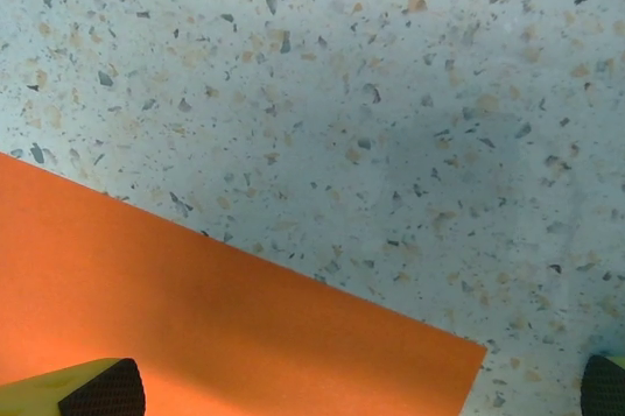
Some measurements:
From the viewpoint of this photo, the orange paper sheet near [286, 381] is 10.6 centimeters away.
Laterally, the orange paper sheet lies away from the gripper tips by 1.7 centimeters to the left.
